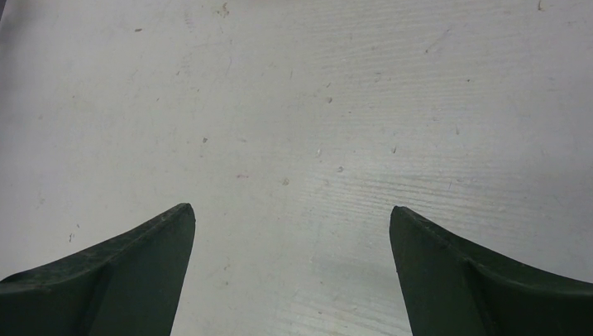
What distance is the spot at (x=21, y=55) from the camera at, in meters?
Approximately 0.540 meters.

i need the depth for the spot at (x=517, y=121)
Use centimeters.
Estimated at 19.8 centimeters.

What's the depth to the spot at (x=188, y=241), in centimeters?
Around 14.2 centimeters.

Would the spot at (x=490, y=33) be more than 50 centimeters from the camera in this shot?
no

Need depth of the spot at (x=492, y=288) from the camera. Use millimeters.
Roughly 72 millimeters.

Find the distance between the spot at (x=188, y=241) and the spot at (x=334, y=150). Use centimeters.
Approximately 13.5 centimeters.

